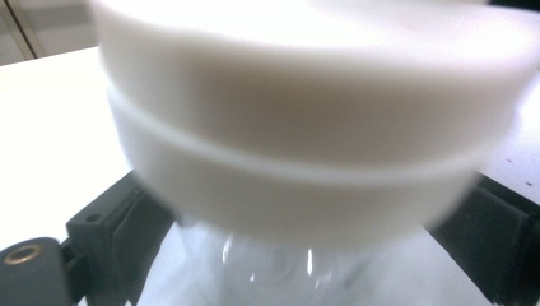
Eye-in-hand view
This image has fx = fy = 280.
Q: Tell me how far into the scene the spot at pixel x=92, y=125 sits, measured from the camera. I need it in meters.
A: Approx. 0.187 m.
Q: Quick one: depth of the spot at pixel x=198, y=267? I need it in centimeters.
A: Approx. 12.2 cm.
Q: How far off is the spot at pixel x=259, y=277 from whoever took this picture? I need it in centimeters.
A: Approx. 11.3 cm.
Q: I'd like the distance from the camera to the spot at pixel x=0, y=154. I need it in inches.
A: Approx. 6.3 in.
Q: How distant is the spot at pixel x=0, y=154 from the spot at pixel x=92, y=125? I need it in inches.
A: Approx. 1.9 in.
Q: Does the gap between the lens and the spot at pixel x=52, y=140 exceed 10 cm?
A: Yes.
